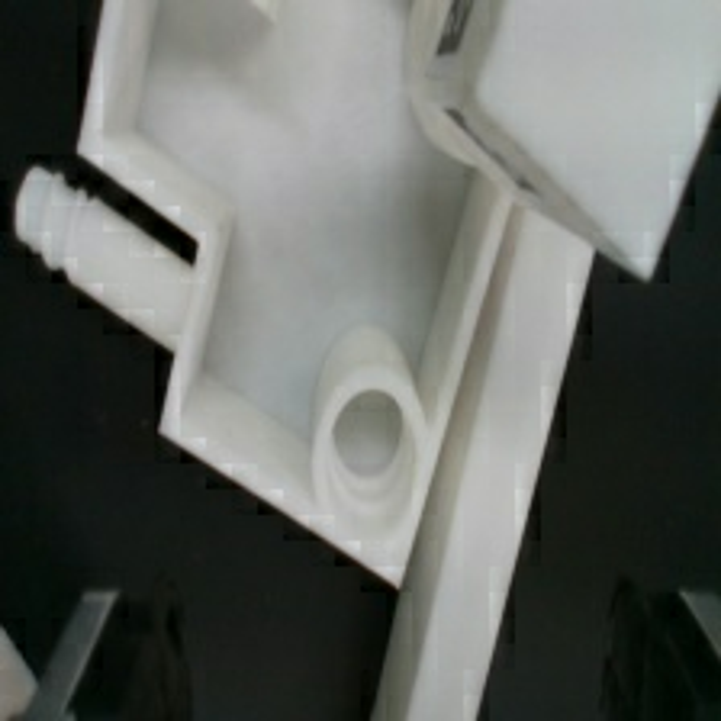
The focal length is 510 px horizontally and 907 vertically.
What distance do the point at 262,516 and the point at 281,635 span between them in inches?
1.01

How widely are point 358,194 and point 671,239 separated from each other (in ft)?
0.327

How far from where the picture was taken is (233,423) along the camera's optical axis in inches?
5.98

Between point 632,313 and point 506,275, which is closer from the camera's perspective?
point 506,275

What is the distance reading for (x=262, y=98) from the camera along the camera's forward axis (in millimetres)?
148

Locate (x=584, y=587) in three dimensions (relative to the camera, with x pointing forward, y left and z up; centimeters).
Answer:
(17.9, -7.7, -4.6)

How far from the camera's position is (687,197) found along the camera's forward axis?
16.1cm

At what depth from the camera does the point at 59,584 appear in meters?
0.167

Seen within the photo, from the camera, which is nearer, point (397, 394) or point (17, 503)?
point (397, 394)

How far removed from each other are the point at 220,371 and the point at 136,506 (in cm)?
3.8

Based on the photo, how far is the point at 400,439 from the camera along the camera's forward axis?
157 millimetres

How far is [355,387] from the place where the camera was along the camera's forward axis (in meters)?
0.137

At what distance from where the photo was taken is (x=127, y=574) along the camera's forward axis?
0.168 meters

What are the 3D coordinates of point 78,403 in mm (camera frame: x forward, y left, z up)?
(158, 89, -9)

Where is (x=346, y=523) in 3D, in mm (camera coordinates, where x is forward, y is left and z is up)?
(146, 6, -27)

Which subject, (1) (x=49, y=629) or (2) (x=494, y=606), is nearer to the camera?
(2) (x=494, y=606)

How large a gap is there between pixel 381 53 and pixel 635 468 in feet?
0.378

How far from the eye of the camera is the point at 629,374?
6.62 inches

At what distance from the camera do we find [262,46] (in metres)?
0.146

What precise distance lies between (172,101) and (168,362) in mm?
44

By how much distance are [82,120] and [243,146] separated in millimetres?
45
